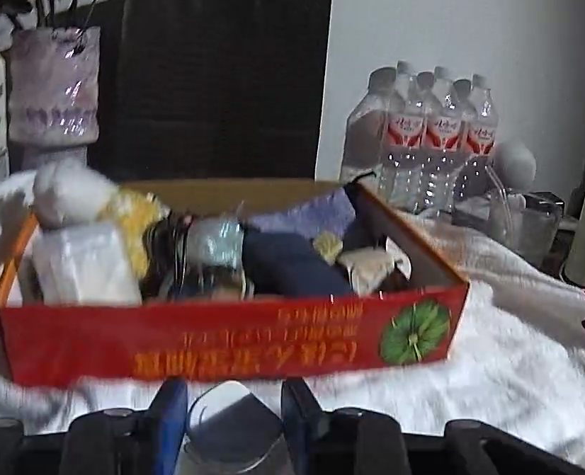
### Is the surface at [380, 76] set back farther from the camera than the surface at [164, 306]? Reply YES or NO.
YES

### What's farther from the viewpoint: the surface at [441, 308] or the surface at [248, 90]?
the surface at [248, 90]

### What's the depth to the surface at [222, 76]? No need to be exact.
60 centimetres

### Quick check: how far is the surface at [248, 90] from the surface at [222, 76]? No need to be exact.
4 centimetres

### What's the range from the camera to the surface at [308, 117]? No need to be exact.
63 centimetres

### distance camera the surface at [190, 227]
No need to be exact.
41 centimetres

